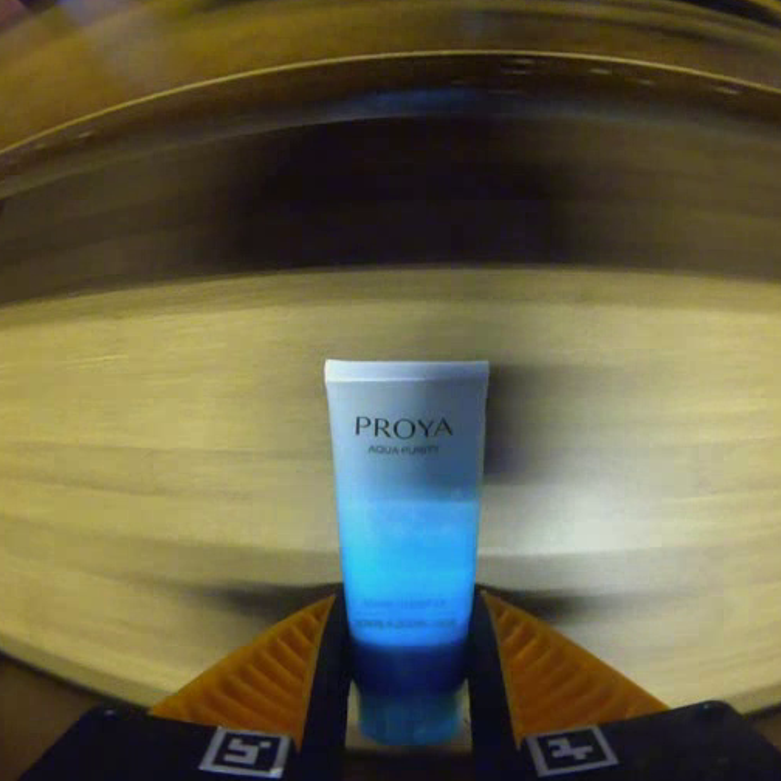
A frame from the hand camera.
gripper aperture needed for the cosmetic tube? About 3 cm
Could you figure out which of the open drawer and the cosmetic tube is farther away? The open drawer
